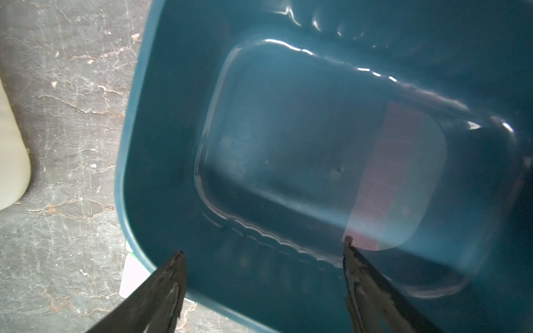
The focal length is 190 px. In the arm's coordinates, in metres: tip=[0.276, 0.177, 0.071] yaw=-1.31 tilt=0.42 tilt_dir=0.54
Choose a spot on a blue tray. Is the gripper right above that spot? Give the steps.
Blue tray: pixel (319, 121)
Going straight down, the gripper lands at: (272, 225)
Offset right in the image ≈ 0.034 m
Offset up in the image ≈ 0.078 m
Image right, in the arm's axes = (cos(yaw), sin(yaw)) = (cos(-1.31), sin(-1.31)) = (0.258, -0.966)
Image up, in the arm's axes = (-sin(yaw), cos(yaw)) = (0.966, 0.258)
Move = offset right · image right + offset up · image up = 0.034 · (0.258, -0.966) + 0.078 · (0.966, 0.258) = (0.084, -0.013) m
New position = tip + move = (0.276, 0.177) + (0.084, -0.013) = (0.360, 0.164) m
Length of the move = √(0.084² + (-0.013)²) = 0.085 m
Lined up (within 0.02 m)? 0.085 ≥ 0.02, so no
